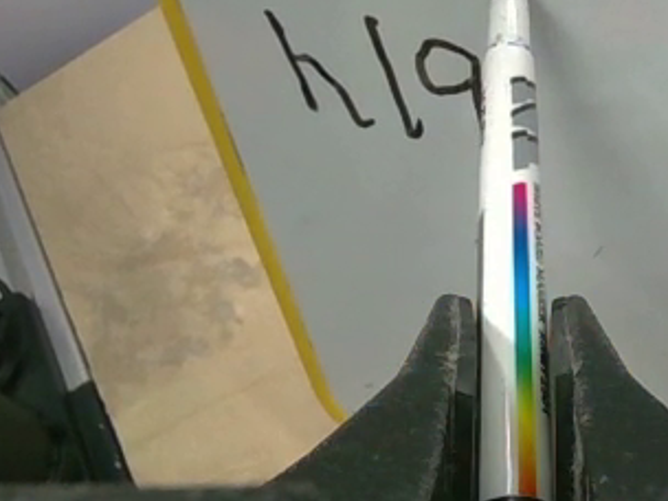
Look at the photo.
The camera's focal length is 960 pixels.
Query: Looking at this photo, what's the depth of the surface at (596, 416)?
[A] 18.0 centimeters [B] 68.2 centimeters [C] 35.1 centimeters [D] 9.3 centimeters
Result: D
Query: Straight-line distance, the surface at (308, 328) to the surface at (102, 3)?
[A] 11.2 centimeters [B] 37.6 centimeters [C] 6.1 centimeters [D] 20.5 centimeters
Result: B
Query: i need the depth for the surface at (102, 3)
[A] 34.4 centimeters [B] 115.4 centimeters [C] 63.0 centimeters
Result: C
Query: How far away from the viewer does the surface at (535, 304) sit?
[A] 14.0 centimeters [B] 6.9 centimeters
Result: A
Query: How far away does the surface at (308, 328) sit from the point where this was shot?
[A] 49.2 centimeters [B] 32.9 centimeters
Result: B
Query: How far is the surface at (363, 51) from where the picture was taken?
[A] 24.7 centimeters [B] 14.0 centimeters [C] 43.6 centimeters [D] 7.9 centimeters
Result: A
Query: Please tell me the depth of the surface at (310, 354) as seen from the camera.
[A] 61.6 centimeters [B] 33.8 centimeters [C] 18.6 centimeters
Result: B
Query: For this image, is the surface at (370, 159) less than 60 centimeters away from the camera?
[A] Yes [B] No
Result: A
